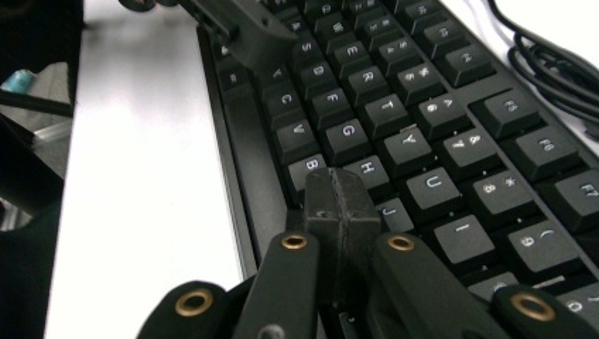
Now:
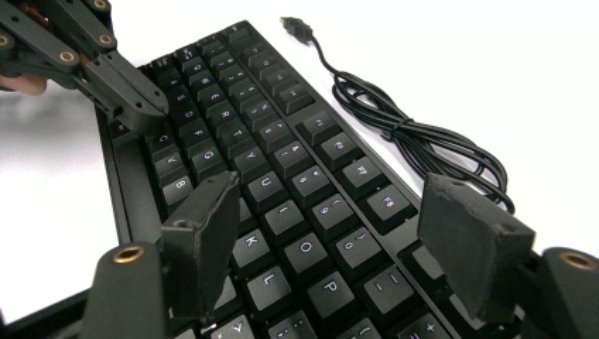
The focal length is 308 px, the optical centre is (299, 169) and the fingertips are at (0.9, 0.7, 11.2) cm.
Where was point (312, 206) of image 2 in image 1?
[508, 232]
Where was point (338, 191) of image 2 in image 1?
[546, 217]
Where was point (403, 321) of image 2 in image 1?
out of view
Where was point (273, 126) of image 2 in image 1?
[439, 102]
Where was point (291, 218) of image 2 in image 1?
[476, 245]
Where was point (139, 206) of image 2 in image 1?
[259, 184]
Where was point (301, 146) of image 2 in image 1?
[483, 137]
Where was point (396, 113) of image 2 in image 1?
out of view
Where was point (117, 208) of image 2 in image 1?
[231, 179]
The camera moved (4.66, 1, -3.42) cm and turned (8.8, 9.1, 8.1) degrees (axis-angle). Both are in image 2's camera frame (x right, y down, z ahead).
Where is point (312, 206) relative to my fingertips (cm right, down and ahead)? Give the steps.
Same point in image 1: (508, 232)
Lens distortion: small
Without the rotation = (508, 232) rotated by (-8.8, -9.1, -8.1) degrees = (458, 249)
Parallax in x = 458 - 312 = 146 px
Pixels from centre = 458 - 299 = 159 px
Depth = (focal length * move right - pixels from centre * move ahead) / parallax = (308 * 4.66 - 159 * (-3.42)) / 146 = (1435.28 - (-543.78)) / 146 = 1979.06 / 146 = 13.6 cm
Right of the camera = (x - centre x) * depth / focal length = (312 - 299) * 13.6 / 308 = 0.6 cm
Down from the camera = (y - centre y) * depth / focal length = (206 - 169) * 13.6 / 308 = 1.6 cm
From the fingertips = (right, down, depth) - fingertips = (0.6, 1.6, 13.6) - (0.9, 0.7, 11.2) = (-0.3, 0.9, 2.4) cm
If I closed now, would that point be between the fingertips? no
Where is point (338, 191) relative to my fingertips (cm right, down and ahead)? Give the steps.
Same point in image 1: (546, 217)
Lens distortion: small
Without the rotation = (546, 217) rotated by (-8.8, -9.1, -8.1) degrees = (486, 229)
Parallax in x = 486 - 338 = 148 px
Pixels from centre = 486 - 299 = 187 px
Depth = (focal length * move right - pixels from centre * move ahead) / parallax = (308 * 4.66 - 187 * (-3.42)) / 148 = (1435.28 - (-639.54)) / 148 = 2074.82 / 148 = 14.0 cm
Right of the camera = (x - centre x) * depth / focal length = (338 - 299) * 14.0 / 308 = 1.8 cm
Down from the camera = (y - centre y) * depth / focal length = (191 - 169) * 14.0 / 308 = 1.0 cm
From the fingertips = (right, down, depth) - fingertips = (1.8, 1.0, 14.0) - (0.9, 0.7, 11.2) = (0.9, 0.3, 2.8) cm
If I closed now, would that point be between the fingertips? no
